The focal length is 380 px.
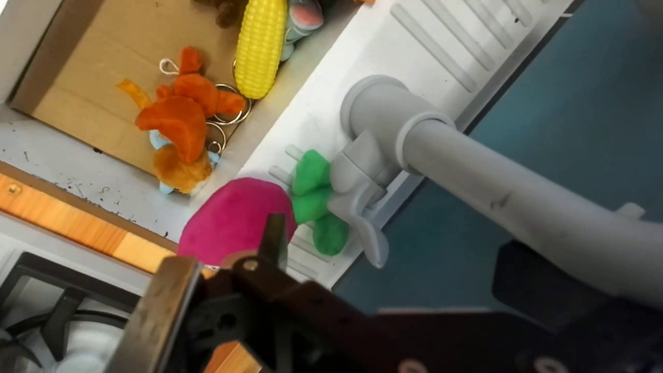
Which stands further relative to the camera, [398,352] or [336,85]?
[336,85]

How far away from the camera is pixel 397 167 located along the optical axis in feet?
0.664

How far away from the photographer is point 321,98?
0.247 metres

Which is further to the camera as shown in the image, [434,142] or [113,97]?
[113,97]

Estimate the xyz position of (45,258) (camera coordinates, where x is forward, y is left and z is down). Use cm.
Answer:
(22.7, 17.0, 4.3)

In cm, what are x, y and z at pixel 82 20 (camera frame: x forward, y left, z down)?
(26.7, 17.4, -11.6)

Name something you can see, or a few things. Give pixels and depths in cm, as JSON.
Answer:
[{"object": "grey faucet", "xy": [498, 181], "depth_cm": 12.9}, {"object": "orange plush", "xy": [181, 114], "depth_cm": 26.7}, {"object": "yellow corn", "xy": [262, 49], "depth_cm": 27.8}]

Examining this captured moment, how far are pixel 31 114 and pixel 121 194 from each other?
88 millimetres

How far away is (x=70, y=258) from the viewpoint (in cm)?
23.3

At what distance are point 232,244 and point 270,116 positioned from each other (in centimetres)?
9.3

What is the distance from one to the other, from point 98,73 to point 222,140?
0.103m

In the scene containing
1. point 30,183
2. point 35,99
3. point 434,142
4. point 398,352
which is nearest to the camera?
point 398,352

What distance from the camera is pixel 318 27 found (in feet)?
0.906

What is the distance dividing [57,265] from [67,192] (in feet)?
0.147

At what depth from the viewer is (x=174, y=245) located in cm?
27.0

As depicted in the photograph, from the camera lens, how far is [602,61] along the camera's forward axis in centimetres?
17.3

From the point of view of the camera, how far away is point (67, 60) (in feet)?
0.899

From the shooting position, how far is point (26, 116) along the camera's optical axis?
0.279 m
